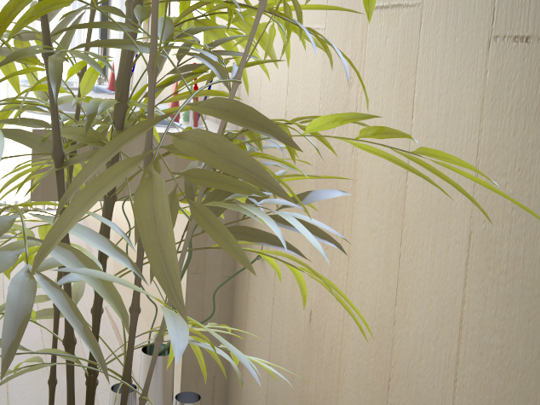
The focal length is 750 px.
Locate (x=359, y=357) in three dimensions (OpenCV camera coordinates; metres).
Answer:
(0.16, 0.28, 1.37)

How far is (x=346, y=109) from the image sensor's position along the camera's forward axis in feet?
4.63

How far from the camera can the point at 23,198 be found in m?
4.28

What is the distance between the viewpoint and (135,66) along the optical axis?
3.50 m

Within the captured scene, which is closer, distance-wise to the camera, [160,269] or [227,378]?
[160,269]

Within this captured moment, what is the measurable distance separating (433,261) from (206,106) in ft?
2.26

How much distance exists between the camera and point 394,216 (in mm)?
1246

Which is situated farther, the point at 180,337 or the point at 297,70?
the point at 297,70

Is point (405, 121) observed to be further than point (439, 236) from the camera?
Yes

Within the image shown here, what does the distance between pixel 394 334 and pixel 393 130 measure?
0.75m

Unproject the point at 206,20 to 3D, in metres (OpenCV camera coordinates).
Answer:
(-0.08, -0.21, 0.88)

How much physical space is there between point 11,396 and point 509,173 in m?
1.67

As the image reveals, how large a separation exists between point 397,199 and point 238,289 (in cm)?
87

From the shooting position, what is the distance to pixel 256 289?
1.89m

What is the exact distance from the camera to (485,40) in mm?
1007

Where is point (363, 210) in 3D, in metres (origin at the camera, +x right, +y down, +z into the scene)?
(0.17, 0.01, 1.35)

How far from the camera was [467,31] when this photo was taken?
104cm

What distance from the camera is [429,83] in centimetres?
114

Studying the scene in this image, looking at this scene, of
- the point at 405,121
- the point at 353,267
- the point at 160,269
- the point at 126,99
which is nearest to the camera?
the point at 160,269

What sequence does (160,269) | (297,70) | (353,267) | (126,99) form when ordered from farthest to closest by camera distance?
(297,70) → (353,267) → (126,99) → (160,269)

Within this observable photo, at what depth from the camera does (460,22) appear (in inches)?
41.7

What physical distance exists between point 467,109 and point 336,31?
466 mm

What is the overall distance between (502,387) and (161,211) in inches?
27.0
